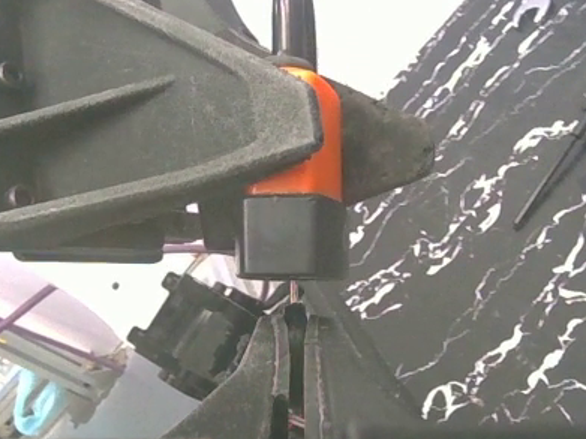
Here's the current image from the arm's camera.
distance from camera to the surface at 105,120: 14.0 cm
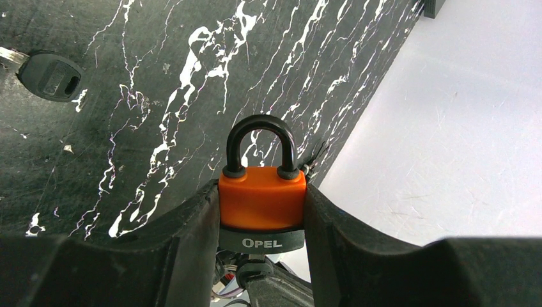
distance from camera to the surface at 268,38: 27.6 cm
